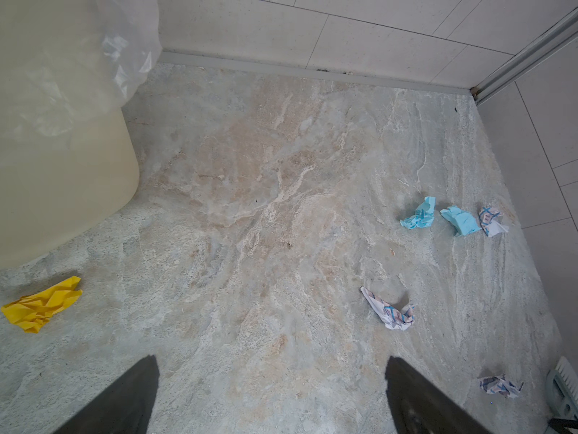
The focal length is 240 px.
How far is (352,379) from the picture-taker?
1.028 feet

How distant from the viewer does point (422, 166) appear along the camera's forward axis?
479 millimetres

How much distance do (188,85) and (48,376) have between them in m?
0.362

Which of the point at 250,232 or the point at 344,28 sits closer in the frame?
the point at 250,232

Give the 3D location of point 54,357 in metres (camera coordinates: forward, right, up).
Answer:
(0.214, -0.230, -0.129)

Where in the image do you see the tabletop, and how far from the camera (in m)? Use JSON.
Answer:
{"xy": [274, 169], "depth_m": 0.364}

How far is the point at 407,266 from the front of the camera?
39.8cm

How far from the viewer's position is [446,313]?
0.399 m

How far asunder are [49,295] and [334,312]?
0.322 metres

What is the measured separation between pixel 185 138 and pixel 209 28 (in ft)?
0.575

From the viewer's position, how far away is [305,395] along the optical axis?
287mm

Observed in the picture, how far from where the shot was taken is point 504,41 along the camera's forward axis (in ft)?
1.758

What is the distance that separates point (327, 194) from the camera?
385 millimetres

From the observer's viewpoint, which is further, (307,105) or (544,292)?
(544,292)

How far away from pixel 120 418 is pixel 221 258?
245 millimetres

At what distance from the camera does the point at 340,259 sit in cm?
35.9

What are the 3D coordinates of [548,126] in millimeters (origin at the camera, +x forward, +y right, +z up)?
(569, 549, 178)

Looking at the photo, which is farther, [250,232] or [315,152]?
[315,152]
